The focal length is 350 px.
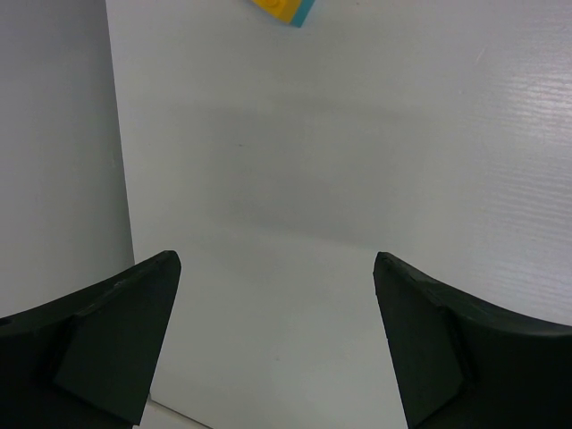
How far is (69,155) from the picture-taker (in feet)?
1.171

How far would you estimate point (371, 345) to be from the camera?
0.291 meters

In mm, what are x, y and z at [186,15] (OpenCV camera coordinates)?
(-77, -153, 259)

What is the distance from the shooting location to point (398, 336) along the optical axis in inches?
4.61

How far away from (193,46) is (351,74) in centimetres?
12.6

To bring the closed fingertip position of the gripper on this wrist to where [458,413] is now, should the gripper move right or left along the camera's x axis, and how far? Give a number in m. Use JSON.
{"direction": "right", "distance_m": 0.044}

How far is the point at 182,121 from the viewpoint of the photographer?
291 mm

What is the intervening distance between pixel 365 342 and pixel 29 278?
33.7 cm

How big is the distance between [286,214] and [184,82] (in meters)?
0.134

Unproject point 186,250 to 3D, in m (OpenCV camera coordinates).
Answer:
(-0.099, 0.030, 0.338)

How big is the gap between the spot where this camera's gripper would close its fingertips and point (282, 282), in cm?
16.0

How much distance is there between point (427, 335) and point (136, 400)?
9.1 centimetres

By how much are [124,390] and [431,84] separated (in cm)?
22.0

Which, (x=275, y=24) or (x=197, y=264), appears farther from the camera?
(x=197, y=264)

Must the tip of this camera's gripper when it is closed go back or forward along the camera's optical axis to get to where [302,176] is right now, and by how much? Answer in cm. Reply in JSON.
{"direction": "forward", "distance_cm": 11.6}

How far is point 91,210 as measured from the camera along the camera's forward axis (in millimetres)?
393

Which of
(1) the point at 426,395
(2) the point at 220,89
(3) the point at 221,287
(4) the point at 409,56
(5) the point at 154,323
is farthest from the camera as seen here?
(3) the point at 221,287

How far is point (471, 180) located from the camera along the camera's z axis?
0.221 m

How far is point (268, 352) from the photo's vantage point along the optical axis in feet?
1.114

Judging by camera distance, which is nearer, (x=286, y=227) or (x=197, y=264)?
(x=286, y=227)

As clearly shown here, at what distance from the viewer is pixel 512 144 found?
0.206m

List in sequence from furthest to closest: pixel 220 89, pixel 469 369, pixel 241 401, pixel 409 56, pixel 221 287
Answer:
pixel 241 401
pixel 221 287
pixel 220 89
pixel 409 56
pixel 469 369

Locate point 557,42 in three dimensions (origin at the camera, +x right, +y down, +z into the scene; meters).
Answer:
(0.143, -0.094, 0.184)

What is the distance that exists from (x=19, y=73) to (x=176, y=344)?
302 mm

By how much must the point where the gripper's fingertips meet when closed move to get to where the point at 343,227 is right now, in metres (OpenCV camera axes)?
(0.048, -0.010, 0.117)

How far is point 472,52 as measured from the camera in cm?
19.9

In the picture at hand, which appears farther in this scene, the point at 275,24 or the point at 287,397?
the point at 287,397
